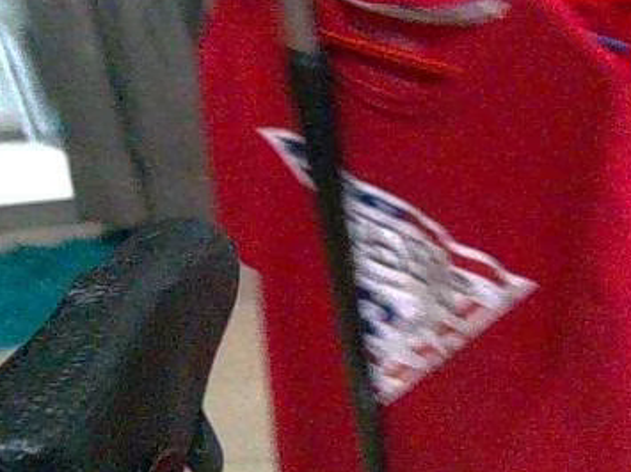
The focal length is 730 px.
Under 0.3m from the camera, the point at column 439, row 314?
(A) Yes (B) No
B

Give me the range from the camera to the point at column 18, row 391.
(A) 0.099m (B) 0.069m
B

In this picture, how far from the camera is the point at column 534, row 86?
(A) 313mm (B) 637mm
A

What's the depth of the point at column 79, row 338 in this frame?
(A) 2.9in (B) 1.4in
A

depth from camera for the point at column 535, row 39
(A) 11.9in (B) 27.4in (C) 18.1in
A

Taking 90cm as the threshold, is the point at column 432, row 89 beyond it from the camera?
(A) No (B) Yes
A

